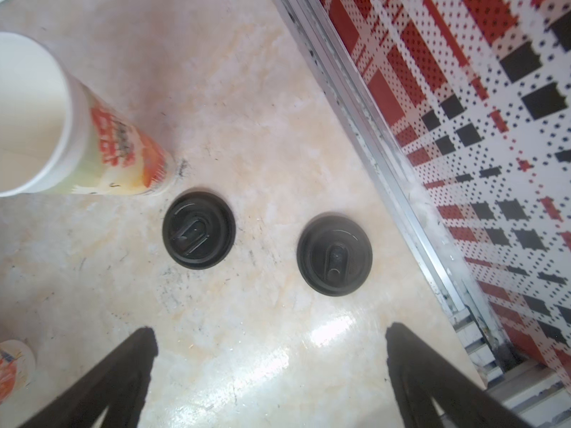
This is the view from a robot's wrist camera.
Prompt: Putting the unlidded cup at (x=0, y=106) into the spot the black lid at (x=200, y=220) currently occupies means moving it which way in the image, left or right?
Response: right

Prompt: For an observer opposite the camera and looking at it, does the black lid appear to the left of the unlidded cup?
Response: yes

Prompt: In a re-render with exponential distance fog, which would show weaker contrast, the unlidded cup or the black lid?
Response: the black lid

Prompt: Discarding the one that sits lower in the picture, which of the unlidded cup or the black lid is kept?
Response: the unlidded cup

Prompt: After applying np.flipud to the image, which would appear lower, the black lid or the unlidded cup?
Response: the unlidded cup

